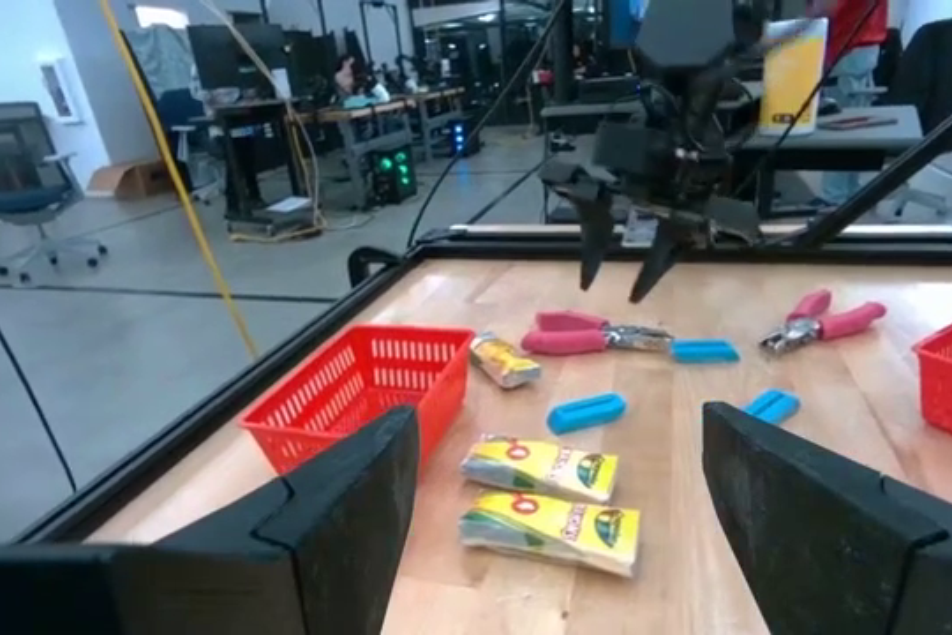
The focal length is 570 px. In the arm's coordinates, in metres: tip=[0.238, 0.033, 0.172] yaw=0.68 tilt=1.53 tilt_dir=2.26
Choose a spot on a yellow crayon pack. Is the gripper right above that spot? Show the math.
Yellow crayon pack: pixel (517, 522)
Spot straight below the gripper: below the picture
Gap right in the picture ≈ -0.016 m
Gap up in the picture ≈ 0.148 m
Picture right, in the arm's axes = (cos(yaw), sin(yaw)) = (cos(0.68), sin(0.68)) = (0.778, 0.629)
Picture up, in the arm's axes = (-sin(yaw), cos(yaw)) = (-0.629, 0.778)
Move = gap right · picture right + gap up · picture up = -0.016 · (0.778, 0.629) + 0.148 · (-0.629, 0.778) = (-0.106, 0.105) m
Target = tip + move = (0.238, 0.033) + (-0.106, 0.105) = (0.132, 0.138) m
Distance to move = √((-0.106)² + 0.105²) = 0.149 m
Lined up (within 0.02 m)? 0.149 ≥ 0.02, so no
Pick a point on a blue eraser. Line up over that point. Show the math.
Blue eraser: pixel (587, 413)
Spot straight below the gripper: below the picture
Gap right in the picture ≈ 0.038 m
Gap up in the picture ≈ 0.266 m
Picture right, in the arm's axes = (cos(yaw), sin(yaw)) = (cos(0.68), sin(0.68)) = (0.778, 0.629)
Picture up, in the arm's axes = (-sin(yaw), cos(yaw)) = (-0.629, 0.778)
Move = gap right · picture right + gap up · picture up = 0.038 · (0.778, 0.629) + 0.266 · (-0.629, 0.778) = (-0.138, 0.231) m
Target = tip + move = (0.238, 0.033) + (-0.138, 0.231) = (0.100, 0.264) m
Distance to move = √((-0.138)² + 0.231²) = 0.269 m
Lined up before moving (within 0.02 m)? 0.269 ≥ 0.02, so no
